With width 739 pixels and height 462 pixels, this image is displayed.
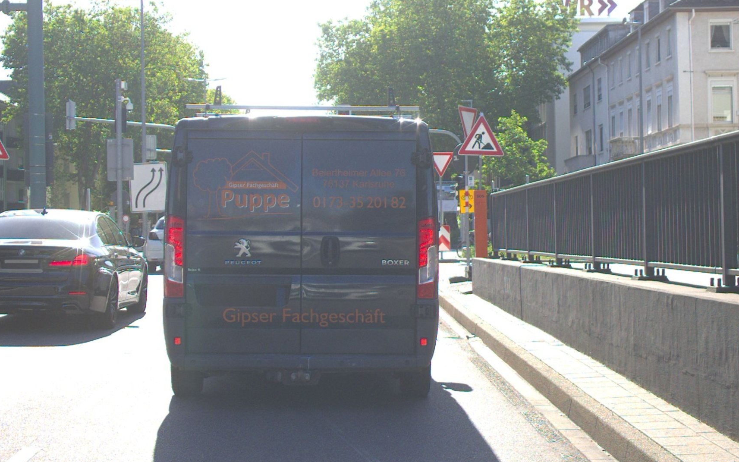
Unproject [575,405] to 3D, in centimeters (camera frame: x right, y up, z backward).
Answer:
(150, -126, -1076)

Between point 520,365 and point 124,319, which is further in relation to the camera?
point 124,319

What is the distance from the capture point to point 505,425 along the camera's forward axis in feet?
33.9

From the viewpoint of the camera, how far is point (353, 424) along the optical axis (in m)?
10.3

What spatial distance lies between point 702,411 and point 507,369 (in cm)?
473

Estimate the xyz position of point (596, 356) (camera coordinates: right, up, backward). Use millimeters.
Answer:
(2016, -1102, -13155)

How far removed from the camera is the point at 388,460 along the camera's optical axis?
8.85 meters

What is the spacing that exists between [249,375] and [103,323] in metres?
7.35

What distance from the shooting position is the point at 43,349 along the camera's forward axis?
609 inches

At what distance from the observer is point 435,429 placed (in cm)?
1011

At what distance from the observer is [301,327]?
1044 centimetres

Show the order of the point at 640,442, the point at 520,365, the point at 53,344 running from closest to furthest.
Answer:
the point at 640,442 < the point at 520,365 < the point at 53,344

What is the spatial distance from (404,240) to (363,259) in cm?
33

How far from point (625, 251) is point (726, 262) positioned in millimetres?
3474

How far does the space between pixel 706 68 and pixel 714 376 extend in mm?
64690

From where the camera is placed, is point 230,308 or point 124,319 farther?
point 124,319

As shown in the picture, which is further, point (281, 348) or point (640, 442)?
point (281, 348)

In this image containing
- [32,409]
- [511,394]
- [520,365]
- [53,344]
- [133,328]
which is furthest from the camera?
[133,328]

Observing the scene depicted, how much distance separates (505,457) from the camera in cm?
897

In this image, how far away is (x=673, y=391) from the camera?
32.9 ft

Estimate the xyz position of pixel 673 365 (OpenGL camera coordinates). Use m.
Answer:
(2.05, -0.90, -10.01)

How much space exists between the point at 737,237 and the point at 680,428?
4.34 feet

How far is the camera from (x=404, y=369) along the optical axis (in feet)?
34.2
